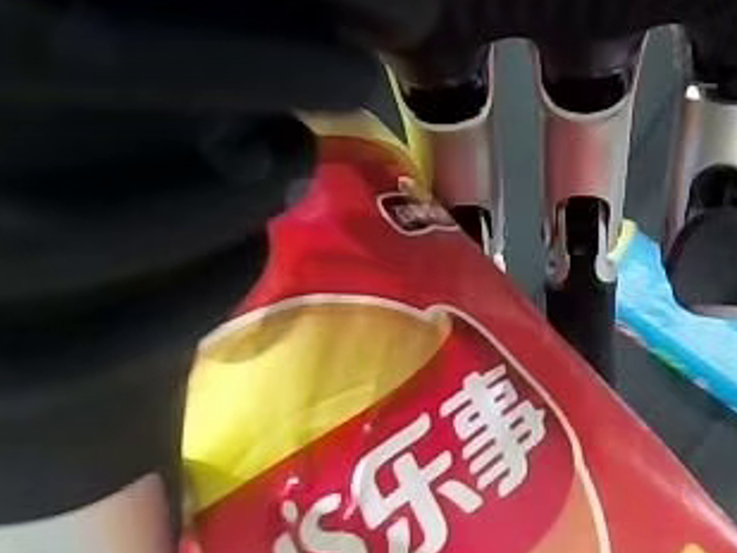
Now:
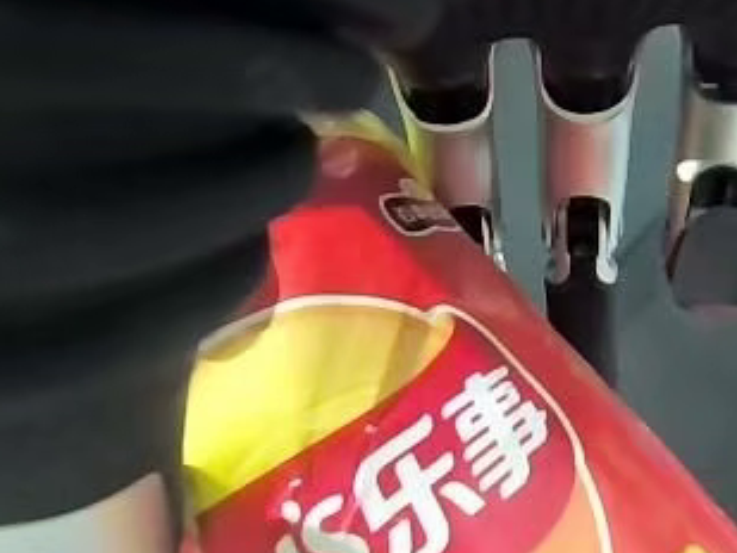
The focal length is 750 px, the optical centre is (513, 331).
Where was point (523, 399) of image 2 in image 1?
moved
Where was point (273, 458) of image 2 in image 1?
moved
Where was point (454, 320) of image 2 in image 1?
moved
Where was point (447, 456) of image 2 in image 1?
moved
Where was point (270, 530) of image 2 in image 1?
moved
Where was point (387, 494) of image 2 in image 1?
moved
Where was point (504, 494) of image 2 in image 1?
moved
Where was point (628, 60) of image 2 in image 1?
on the gripper
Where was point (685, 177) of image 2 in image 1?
on the gripper
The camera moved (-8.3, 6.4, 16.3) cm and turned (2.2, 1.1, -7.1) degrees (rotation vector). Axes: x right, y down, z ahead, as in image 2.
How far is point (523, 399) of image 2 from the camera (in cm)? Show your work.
In image 1: it moved, so can't triangulate
Estimated depth ≈ 10.0 cm
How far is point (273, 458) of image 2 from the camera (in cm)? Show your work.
In image 1: it moved, so can't triangulate
Estimated depth ≈ 9.8 cm
